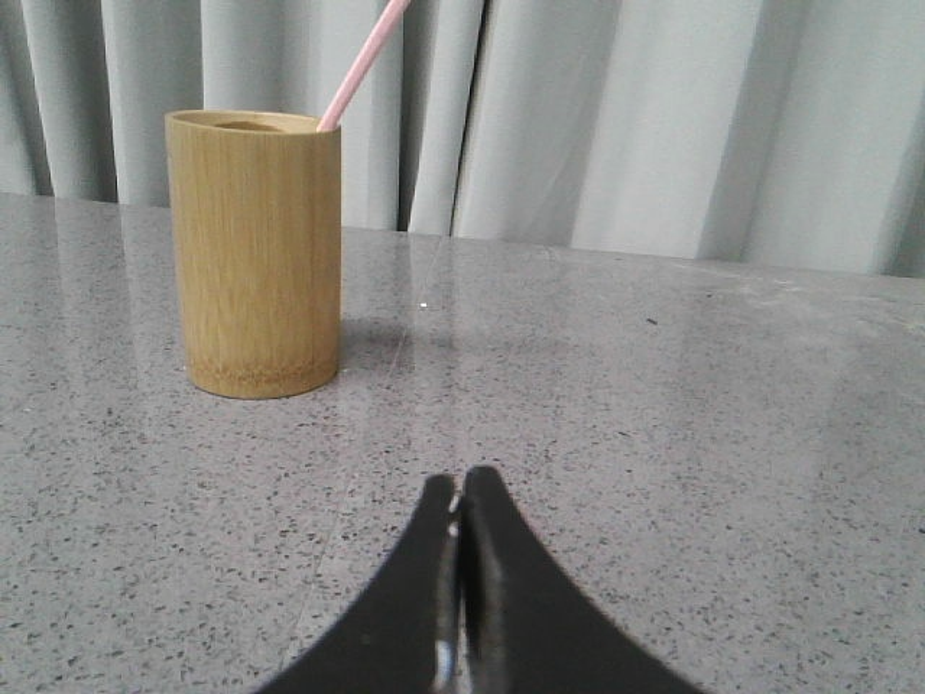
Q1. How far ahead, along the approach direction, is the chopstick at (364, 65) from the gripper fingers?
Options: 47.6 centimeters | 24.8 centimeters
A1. 24.8 centimeters

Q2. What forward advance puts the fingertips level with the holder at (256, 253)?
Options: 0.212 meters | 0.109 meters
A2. 0.212 meters

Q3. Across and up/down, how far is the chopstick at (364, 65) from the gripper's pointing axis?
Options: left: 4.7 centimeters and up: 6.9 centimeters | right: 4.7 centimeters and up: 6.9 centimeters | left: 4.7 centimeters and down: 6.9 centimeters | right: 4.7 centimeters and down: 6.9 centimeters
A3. left: 4.7 centimeters and up: 6.9 centimeters

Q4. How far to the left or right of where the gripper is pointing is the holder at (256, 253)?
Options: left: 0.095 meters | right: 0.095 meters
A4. left: 0.095 meters

